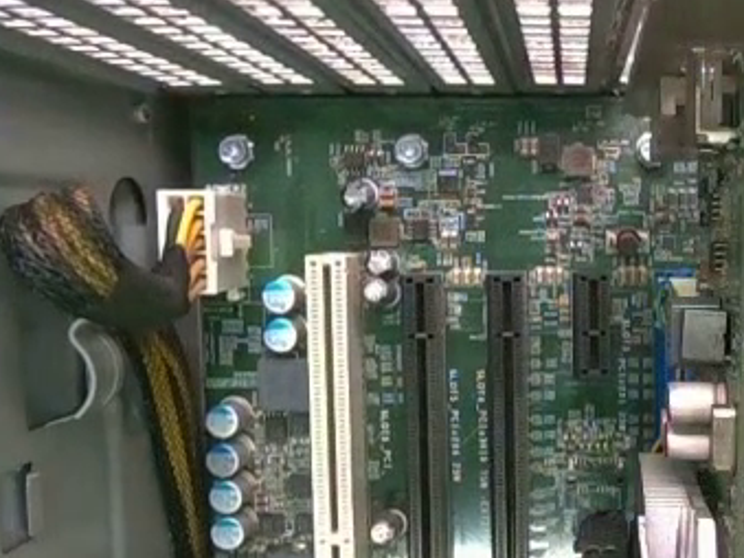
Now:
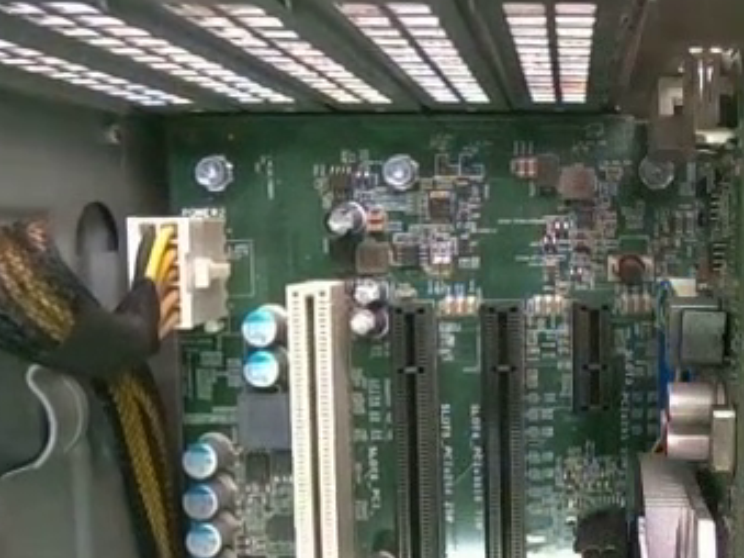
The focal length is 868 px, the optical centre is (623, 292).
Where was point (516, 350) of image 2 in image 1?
[520, 318]
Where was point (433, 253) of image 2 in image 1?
[441, 227]
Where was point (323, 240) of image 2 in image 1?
[338, 214]
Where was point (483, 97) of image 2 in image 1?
[489, 79]
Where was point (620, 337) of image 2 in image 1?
[617, 306]
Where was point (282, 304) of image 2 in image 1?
[299, 274]
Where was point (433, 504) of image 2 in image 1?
[442, 462]
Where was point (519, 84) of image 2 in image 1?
[522, 65]
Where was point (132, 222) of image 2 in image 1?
[162, 195]
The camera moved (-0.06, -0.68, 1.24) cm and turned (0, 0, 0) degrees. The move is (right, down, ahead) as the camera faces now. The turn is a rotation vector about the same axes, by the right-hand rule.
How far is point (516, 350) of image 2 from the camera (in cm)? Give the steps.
In image 1: (520, 318)
Lens distortion: small
Without the rotation = (520, 318) rotated by (0, 0, 0) degrees = (520, 318)
Shift in y = 318 - 350 = -32 px
Pixels from centre = 318 - 292 = 26 px
Depth = (focal length · move down - pixels from centre · move ahead) / shift = (868 · (-0.68) - 26 · 1.24) / (-32) = (-590.24 - 32.24) / (-32) = -622.48 / (-32) = 19.5 cm
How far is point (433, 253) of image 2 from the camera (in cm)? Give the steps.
In image 1: (441, 227)
Lens distortion: small
Without the rotation = (441, 227) rotated by (0, 0, 0) degrees = (441, 227)
Shift in y = 227 - 253 = -26 px
Pixels from centre = 227 - 292 = -65 px
Depth = (focal length · move down - pixels from centre · move ahead) / shift = (868 · (-0.68) - (-65) · 1.24) / (-26) = (-590.24 - (-80.6)) / (-26) = -509.64 / (-26) = 19.6 cm
